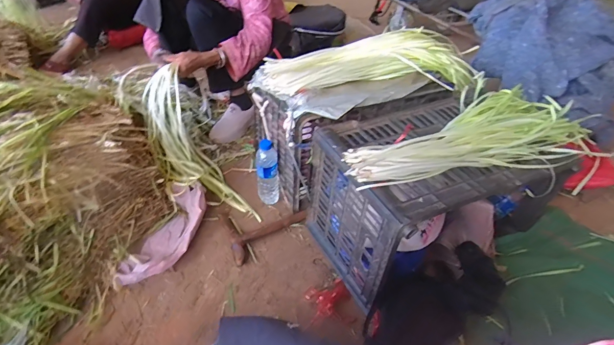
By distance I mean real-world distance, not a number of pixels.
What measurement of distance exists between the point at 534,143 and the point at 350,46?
468 mm

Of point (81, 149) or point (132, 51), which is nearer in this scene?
point (81, 149)

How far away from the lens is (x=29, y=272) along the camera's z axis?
25.40 inches

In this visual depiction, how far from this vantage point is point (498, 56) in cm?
112.3

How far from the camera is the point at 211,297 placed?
2.491 feet

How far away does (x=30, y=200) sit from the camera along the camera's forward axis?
644 mm

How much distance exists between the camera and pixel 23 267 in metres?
0.635

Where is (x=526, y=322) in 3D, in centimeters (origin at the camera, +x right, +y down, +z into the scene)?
(44.9, 31.0, 75.1)

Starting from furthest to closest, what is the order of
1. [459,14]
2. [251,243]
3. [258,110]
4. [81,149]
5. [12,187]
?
[459,14] > [258,110] > [251,243] > [81,149] > [12,187]

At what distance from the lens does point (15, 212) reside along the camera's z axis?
625 millimetres

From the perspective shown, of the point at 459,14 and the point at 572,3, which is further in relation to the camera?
the point at 459,14

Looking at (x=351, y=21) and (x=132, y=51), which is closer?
(x=132, y=51)

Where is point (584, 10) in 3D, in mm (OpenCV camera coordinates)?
(882, -519, 1178)

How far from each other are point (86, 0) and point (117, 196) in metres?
1.024

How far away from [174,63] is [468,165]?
30.14 inches

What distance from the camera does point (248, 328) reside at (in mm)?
382

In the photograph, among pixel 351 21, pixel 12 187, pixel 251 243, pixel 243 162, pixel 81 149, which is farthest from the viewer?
pixel 351 21

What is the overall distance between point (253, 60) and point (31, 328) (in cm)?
85.6

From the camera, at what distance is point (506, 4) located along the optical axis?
1190 millimetres

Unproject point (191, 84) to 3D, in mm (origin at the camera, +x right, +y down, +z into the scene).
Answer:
(-440, -330, 1261)

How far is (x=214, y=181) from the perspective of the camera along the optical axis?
0.993 metres

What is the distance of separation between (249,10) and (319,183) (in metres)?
0.609

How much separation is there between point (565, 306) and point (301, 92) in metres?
0.736
